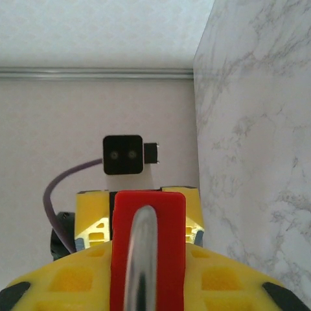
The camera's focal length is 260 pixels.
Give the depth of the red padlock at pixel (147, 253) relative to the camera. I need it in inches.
2.3in
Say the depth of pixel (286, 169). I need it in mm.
313mm
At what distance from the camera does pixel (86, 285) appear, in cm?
6.4cm
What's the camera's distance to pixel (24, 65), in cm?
82.8cm
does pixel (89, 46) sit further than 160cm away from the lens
no
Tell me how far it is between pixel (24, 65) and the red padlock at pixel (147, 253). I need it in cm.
94.1cm
